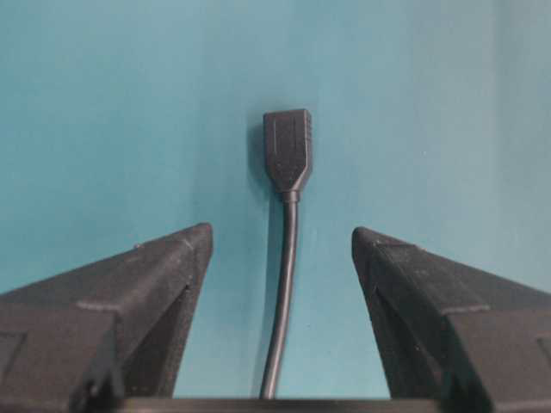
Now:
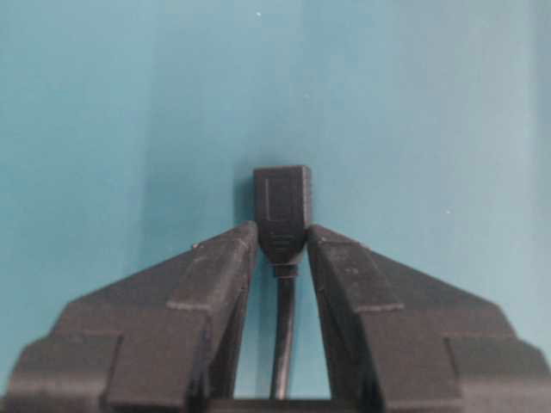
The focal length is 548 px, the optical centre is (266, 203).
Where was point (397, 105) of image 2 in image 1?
[382, 65]
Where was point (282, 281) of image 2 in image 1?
[287, 205]
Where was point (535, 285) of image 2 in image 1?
[501, 214]
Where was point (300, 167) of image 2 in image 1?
[302, 111]
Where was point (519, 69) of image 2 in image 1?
[483, 36]
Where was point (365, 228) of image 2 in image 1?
[356, 166]
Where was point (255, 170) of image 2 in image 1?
[264, 115]
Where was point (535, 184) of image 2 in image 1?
[498, 130]
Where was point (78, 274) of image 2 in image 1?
[114, 203]
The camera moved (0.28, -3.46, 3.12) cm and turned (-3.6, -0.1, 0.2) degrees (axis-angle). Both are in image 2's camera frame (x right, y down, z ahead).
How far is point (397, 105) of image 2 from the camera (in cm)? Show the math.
Same point in image 1: (382, 65)
Lens distortion: small
Corrected for the turn = (382, 65) rotated by (3.6, 0.1, -0.2) degrees = (385, 27)
Shift in y = 27 - 105 = -78 px
Pixels from centre = 27 - 203 = -176 px
Depth = (focal length * move down - pixels from centre * move ahead) / shift = (548 * (-3.46) - (-176) * 3.12) / (-78) = (-1896.08 - (-549.12)) / (-78) = -1346.96 / (-78) = 17.3 cm
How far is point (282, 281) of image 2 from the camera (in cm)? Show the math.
Same point in image 1: (287, 205)
Lens distortion: small
Corrected for the turn = (287, 205) rotated by (3.6, 0.1, -0.2) degrees = (288, 170)
Shift in y = 170 - 281 = -111 px
Pixels from centre = 170 - 203 = -33 px
Depth = (focal length * move down - pixels from centre * move ahead) / shift = (548 * (-3.46) - (-33) * 3.12) / (-111) = (-1896.08 - (-102.96)) / (-111) = -1793.12 / (-111) = 16.2 cm
